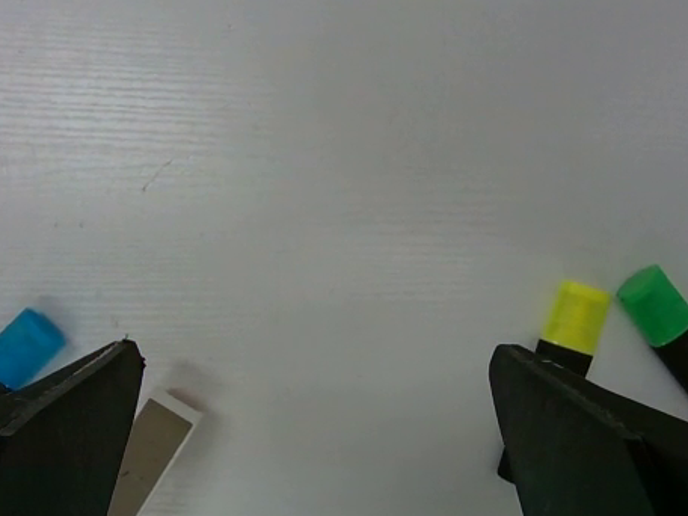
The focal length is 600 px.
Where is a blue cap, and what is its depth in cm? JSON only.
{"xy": [30, 343], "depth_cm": 28.0}
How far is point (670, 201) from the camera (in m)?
0.30
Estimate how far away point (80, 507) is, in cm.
11.5
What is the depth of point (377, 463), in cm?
30.0
